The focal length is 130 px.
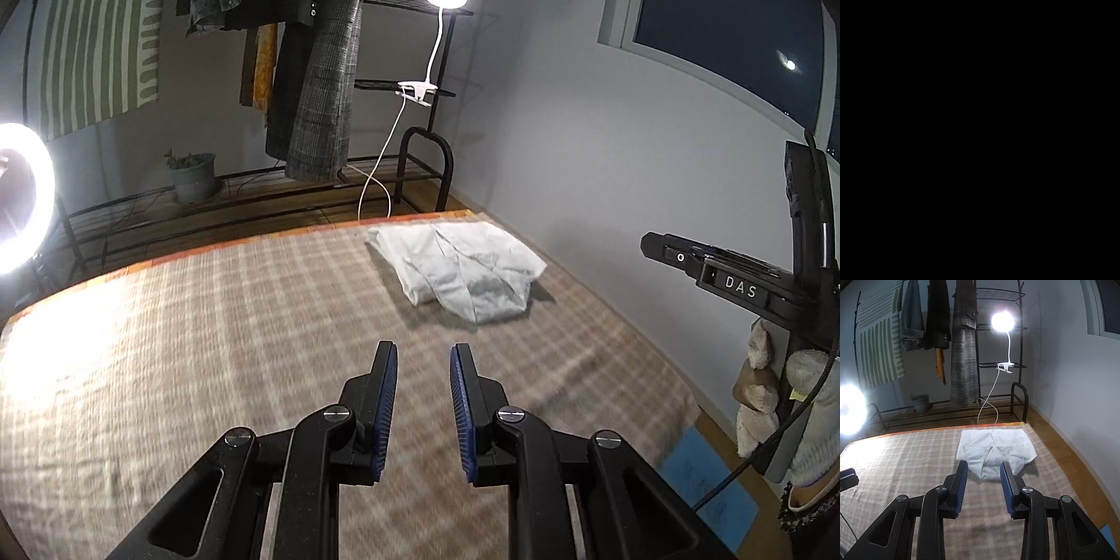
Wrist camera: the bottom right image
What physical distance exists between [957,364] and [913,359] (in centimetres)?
76.7

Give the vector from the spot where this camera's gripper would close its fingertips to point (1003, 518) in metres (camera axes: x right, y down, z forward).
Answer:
(0.051, 0.182, 0.114)

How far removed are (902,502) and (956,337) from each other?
76.6cm

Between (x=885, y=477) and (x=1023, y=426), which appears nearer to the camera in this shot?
(x=885, y=477)

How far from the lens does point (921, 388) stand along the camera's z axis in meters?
1.30

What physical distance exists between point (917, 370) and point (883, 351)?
0.49 meters

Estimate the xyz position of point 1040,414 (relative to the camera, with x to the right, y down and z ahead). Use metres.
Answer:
(0.666, -0.066, 1.361)

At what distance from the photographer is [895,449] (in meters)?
0.48

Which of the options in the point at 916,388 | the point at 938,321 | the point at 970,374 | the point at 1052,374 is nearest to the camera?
the point at 938,321

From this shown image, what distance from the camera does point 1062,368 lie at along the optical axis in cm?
88.3

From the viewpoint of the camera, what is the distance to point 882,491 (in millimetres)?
292

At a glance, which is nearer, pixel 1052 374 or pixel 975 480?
pixel 975 480

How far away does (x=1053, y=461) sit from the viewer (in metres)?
0.39

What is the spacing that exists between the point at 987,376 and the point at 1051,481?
1317 mm

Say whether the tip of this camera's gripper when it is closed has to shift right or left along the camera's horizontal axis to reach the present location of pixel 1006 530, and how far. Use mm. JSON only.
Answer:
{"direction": "right", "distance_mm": 55}

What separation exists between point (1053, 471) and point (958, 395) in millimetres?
646

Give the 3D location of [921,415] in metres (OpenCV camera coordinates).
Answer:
(-0.457, -0.043, 0.973)

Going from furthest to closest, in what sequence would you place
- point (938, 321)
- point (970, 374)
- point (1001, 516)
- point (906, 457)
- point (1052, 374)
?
point (1052, 374), point (970, 374), point (938, 321), point (906, 457), point (1001, 516)

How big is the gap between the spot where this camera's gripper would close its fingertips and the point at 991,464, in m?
0.29

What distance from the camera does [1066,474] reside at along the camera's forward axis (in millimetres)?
671

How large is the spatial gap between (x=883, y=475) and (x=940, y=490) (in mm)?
454

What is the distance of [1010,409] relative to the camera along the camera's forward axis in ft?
4.29

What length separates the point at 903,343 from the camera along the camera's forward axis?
0.60 m

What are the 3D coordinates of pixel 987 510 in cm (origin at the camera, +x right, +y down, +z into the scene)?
(1.7, 21.7, 26.2)

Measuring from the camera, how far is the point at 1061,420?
1000mm

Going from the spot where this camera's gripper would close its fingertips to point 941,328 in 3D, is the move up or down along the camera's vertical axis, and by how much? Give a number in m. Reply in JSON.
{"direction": "up", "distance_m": 0.557}

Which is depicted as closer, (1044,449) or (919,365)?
(1044,449)
